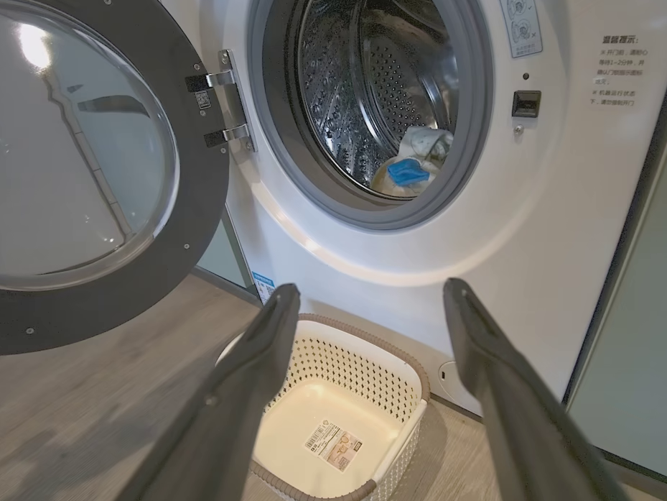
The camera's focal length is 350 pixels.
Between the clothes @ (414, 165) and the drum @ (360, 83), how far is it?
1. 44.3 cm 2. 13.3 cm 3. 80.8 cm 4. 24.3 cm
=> 4.
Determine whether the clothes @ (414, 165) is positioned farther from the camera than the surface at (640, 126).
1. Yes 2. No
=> 1.
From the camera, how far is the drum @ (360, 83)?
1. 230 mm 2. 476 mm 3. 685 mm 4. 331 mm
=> 3.
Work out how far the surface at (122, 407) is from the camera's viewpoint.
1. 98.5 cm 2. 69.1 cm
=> 2.
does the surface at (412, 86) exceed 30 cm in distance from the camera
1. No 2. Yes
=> 2.
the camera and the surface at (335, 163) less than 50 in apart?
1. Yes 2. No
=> 1.
